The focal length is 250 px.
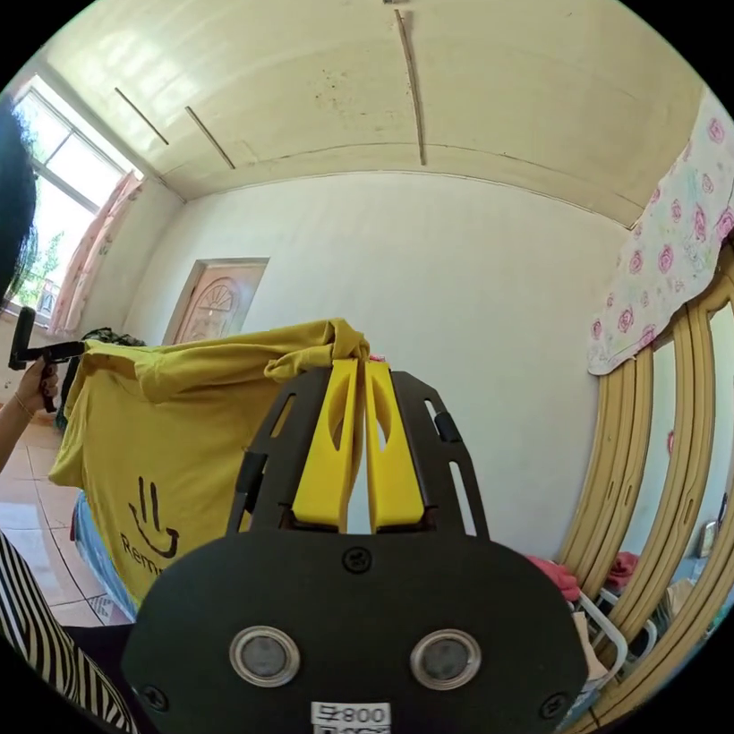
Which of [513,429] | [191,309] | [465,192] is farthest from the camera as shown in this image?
[191,309]

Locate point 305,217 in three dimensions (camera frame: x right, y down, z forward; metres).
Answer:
(-0.655, -1.616, 2.400)

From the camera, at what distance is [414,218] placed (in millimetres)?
2104

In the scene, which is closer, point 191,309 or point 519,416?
point 519,416

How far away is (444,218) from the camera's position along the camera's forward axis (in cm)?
204.0

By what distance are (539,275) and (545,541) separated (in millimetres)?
2084

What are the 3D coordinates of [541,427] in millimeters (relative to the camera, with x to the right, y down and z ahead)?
(1241, 427, 1517)

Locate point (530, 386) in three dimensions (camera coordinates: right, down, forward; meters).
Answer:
(1.177, 0.138, 1.594)

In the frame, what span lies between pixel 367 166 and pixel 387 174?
0.265m

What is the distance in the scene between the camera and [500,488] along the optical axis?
1491 millimetres

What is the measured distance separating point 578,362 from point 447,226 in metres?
1.593

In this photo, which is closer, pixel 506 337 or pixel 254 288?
pixel 506 337

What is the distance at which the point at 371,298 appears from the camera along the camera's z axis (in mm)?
2003

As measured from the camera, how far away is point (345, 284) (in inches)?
82.27

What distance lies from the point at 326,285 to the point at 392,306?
0.634 metres

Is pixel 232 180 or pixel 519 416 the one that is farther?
pixel 232 180

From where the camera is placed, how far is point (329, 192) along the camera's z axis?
2433 millimetres

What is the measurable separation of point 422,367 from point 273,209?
8.412ft

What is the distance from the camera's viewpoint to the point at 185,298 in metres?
2.653

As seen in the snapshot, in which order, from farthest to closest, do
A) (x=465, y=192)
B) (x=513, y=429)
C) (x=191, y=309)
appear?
1. (x=191, y=309)
2. (x=465, y=192)
3. (x=513, y=429)

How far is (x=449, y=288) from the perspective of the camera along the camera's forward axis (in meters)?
1.878

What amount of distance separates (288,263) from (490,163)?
2306 mm

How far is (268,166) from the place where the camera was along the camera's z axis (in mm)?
2459
